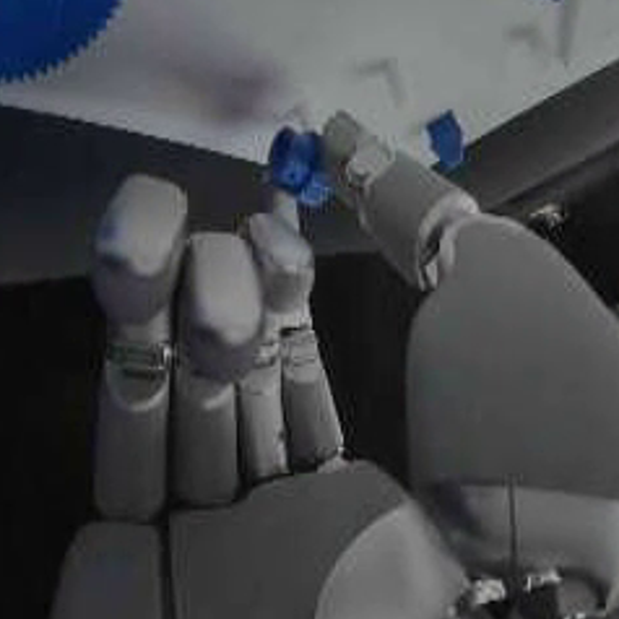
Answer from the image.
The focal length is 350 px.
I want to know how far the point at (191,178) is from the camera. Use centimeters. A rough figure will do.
18 centimeters

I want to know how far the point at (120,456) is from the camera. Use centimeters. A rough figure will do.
8 centimeters

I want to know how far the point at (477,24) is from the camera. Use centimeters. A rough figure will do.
12 centimeters

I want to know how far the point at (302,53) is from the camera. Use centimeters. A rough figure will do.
12 centimeters

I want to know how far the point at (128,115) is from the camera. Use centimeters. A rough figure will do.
12 centimeters

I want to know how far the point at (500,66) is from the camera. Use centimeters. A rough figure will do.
16 centimeters

